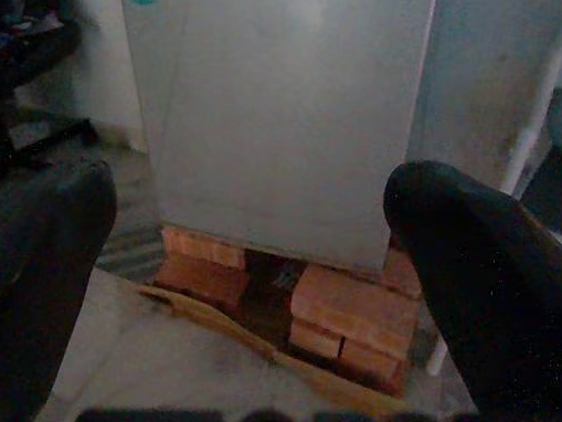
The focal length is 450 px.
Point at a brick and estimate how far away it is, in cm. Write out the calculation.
Pixel: (307, 336)
Opposite edges: (290, 329), (339, 349)
Size in the image = sqrt((339 - 290)^2 + (349 - 329)^2) = 53 px
True size: about 9.4 cm
Distance = focal length * true size / size in the image = 450 * 9.4 / 53 = 79.8 cm
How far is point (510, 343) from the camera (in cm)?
6.5
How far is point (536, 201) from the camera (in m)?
0.670
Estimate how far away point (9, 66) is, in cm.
110.2
